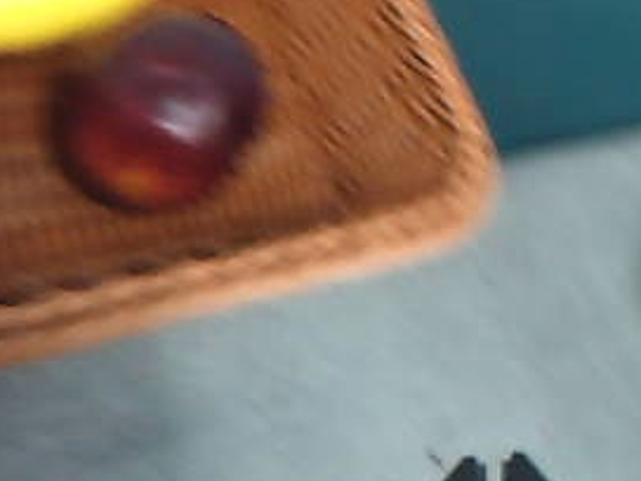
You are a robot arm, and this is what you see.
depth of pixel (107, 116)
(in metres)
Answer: 0.326m
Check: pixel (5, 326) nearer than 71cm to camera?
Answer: yes
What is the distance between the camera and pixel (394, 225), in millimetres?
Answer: 323mm
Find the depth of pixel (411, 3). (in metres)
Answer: 0.366m
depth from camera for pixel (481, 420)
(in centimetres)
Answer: 37.3cm
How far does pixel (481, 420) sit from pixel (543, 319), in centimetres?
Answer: 4.9cm
